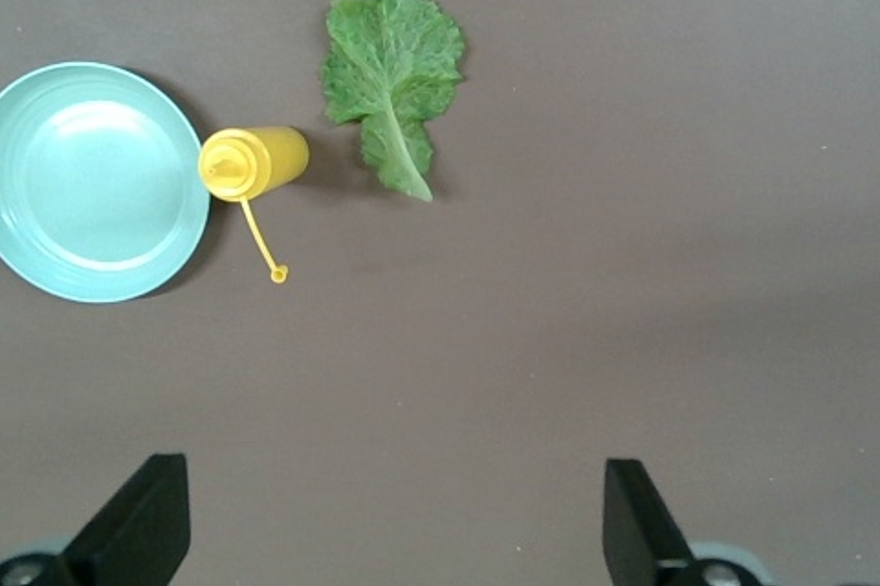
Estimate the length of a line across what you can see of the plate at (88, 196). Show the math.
Physical size: about 19.7 cm
Opposite edges: (88, 63), (88, 301)
Size in the image = 301 - 63 = 238 px
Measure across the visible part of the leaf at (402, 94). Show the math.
Physical size: about 10.6 cm
Opposite edges: (323, 86), (451, 100)
Size in the image = sqrt((451 - 323)^2 + (100 - 86)^2) = 129 px
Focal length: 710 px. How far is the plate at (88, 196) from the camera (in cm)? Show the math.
Depth = focal length * physical size / size in the image = 710 * 19.7 / 238 = 58.8 cm
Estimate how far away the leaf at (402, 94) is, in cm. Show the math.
Depth = focal length * physical size / size in the image = 710 * 10.6 / 129 = 58.3 cm
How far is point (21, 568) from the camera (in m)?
0.105
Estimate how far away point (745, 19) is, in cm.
57.9
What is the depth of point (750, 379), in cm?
62.8
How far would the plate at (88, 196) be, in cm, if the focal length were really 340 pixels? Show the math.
Depth = focal length * physical size / size in the image = 340 * 19.7 / 238 = 28.1 cm
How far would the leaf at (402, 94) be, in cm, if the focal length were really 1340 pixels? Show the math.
Depth = focal length * physical size / size in the image = 1340 * 10.6 / 129 = 110.1 cm
